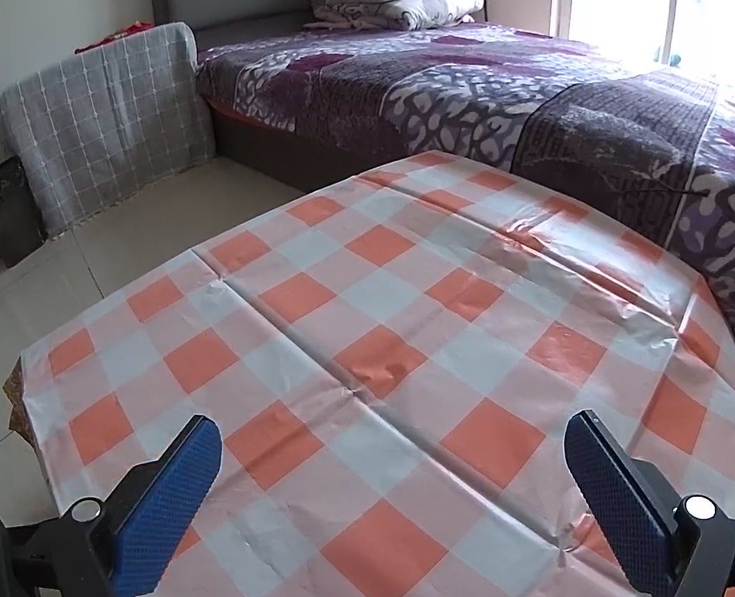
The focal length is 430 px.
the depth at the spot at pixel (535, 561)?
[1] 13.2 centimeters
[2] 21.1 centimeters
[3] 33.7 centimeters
2
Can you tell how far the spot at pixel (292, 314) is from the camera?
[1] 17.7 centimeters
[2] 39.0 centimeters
2
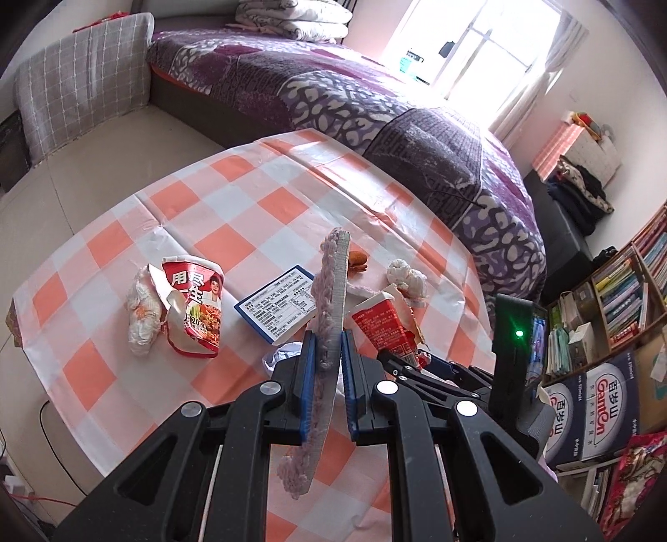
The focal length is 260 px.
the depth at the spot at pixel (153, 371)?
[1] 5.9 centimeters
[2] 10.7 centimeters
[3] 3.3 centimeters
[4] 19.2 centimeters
4
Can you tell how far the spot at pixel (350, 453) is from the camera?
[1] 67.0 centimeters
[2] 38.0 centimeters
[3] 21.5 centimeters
3
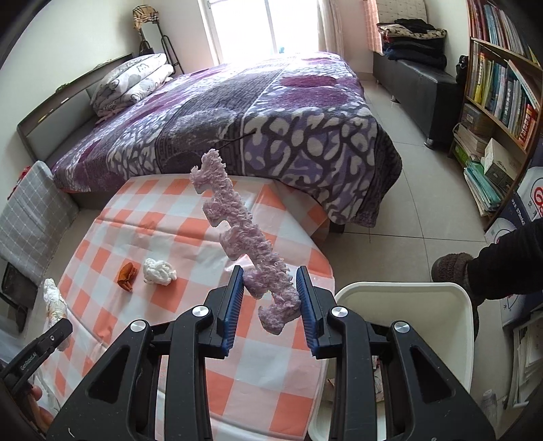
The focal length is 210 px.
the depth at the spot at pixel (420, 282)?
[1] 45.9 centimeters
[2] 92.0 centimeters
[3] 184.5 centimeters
1
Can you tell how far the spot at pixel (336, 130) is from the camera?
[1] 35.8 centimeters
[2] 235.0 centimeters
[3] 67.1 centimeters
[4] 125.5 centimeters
1
